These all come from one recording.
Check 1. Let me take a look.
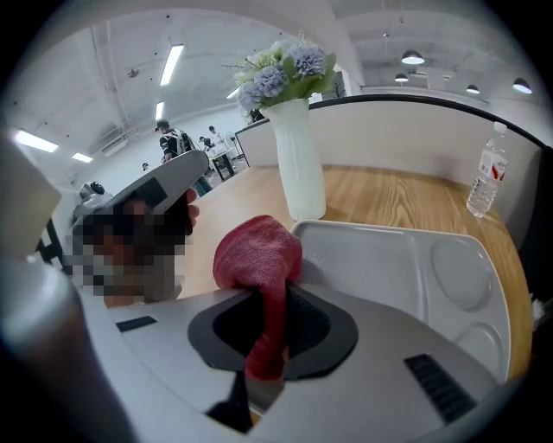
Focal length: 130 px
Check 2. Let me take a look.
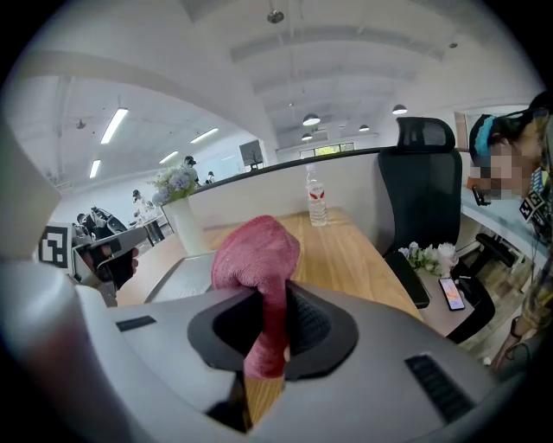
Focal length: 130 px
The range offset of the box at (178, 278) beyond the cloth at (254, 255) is 0.138 meters.
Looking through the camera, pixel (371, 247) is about 0.298 meters away.
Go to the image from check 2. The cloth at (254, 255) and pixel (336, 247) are 0.306 meters apart.
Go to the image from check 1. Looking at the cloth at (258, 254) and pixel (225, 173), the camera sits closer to the cloth at (258, 254).
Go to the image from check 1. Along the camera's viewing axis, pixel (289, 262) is 0.106 meters out.
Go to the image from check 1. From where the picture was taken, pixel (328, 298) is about 0.070 meters away.
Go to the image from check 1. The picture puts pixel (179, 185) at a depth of 0.089 meters.
